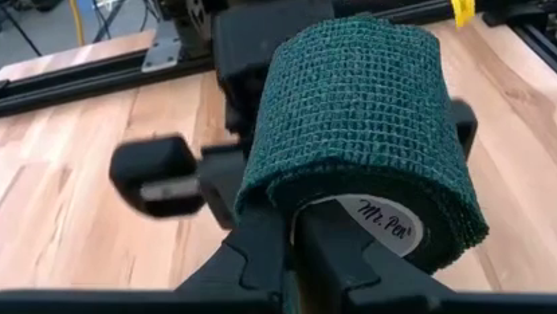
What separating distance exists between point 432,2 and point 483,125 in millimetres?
241

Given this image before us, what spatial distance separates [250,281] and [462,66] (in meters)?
0.48

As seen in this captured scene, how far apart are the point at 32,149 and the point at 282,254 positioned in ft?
1.86

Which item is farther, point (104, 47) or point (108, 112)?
point (104, 47)

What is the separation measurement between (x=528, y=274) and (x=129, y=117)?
45.3 centimetres

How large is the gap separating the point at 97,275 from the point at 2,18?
14.825ft

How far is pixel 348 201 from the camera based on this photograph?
0.10 metres

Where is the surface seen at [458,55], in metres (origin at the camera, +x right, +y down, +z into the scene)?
(0.202, -0.115, 0.500)

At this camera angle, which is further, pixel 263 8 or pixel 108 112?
pixel 108 112

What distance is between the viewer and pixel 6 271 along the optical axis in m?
0.39

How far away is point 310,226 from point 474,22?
549 mm

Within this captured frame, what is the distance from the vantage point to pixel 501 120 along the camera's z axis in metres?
0.41

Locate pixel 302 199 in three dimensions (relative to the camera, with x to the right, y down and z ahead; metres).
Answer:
(0.005, 0.010, 0.101)

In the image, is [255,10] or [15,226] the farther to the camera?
[15,226]

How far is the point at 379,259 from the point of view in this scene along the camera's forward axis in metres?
0.07

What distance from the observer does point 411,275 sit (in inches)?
2.58

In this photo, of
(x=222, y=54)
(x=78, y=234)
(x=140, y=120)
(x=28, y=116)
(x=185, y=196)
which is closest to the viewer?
(x=222, y=54)

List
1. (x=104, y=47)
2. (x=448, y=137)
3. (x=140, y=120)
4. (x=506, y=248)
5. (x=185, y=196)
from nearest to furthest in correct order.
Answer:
(x=448, y=137), (x=185, y=196), (x=506, y=248), (x=140, y=120), (x=104, y=47)

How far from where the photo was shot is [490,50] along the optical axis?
1.624 feet

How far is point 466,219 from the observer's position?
0.11 meters

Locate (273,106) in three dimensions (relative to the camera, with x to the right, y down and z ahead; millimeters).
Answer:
(-2, -13, 111)

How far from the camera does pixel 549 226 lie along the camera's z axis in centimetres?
32.1

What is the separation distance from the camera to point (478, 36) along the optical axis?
0.52 m
